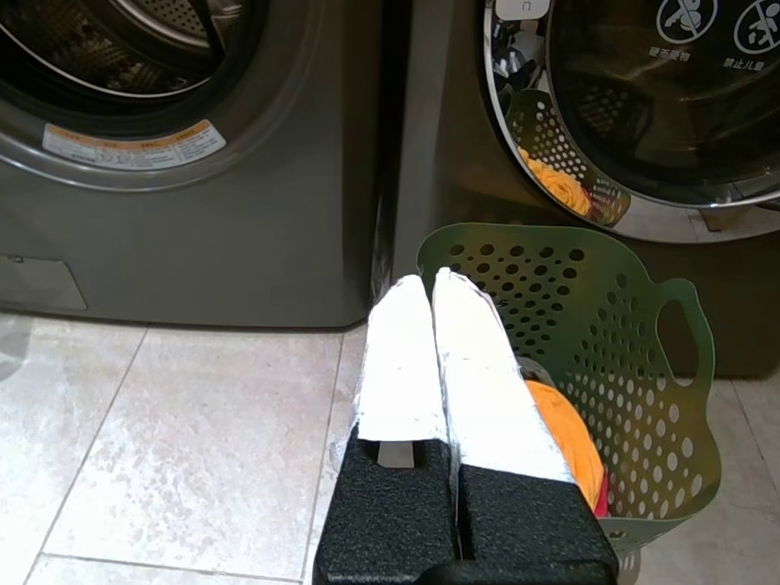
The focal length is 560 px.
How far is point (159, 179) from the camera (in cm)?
75.1
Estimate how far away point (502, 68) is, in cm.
59.8
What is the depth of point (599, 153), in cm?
66.2
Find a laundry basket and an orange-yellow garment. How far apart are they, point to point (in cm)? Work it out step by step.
Laundry basket: at (572, 289), depth: about 77.0 cm
Orange-yellow garment: at (564, 421), depth: about 72.8 cm
Difference in the image plane: about 17.5 cm
Depth difference = 77.0 - 72.8 = 4.2 cm
Total distance = sqrt(difference in the image plane^2 + depth difference^2) = sqrt(17.5^2 + 4.2^2) = 18.0 cm
